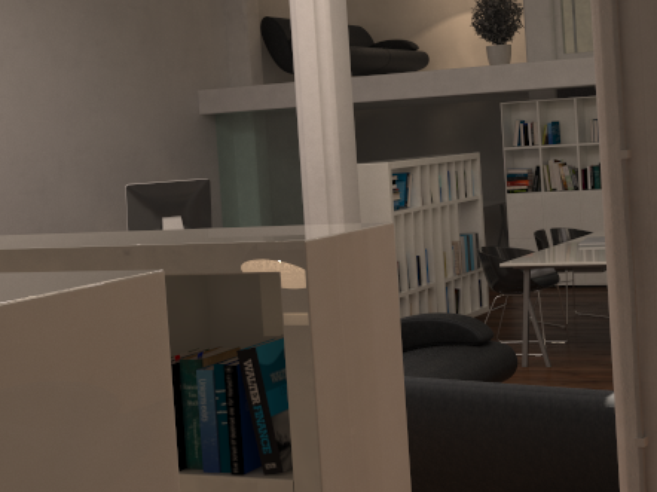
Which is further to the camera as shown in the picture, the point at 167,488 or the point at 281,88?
the point at 281,88

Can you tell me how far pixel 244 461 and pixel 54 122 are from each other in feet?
43.5

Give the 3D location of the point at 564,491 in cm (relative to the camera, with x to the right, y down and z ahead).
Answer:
(92, 96, 516)

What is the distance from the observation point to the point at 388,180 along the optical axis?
1265 cm

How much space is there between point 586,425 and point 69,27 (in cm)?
1283

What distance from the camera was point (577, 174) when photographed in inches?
671

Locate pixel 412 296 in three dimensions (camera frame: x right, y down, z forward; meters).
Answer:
(0.84, 0.50, 13.20)

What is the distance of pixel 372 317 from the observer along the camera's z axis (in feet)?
12.5

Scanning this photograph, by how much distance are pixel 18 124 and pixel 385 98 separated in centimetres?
481

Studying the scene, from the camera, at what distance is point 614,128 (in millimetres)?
4260

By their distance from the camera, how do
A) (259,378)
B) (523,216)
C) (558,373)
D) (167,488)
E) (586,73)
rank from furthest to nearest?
(523,216) > (586,73) > (558,373) > (259,378) > (167,488)

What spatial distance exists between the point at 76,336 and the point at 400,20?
67.4ft

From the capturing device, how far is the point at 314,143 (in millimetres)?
11971

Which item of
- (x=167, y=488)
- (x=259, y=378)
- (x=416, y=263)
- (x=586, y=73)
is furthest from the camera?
(x=586, y=73)

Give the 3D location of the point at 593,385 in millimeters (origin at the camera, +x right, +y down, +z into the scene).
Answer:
(2186, 1152, 10791)

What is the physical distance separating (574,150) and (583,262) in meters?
6.13

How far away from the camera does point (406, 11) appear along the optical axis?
22.7 m

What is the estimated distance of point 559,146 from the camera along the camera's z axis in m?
17.0

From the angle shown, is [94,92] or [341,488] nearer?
[341,488]

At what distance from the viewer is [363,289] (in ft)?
12.4

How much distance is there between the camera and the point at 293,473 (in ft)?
11.7

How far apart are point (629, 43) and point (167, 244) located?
1.64m

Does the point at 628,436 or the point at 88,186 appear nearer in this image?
the point at 628,436
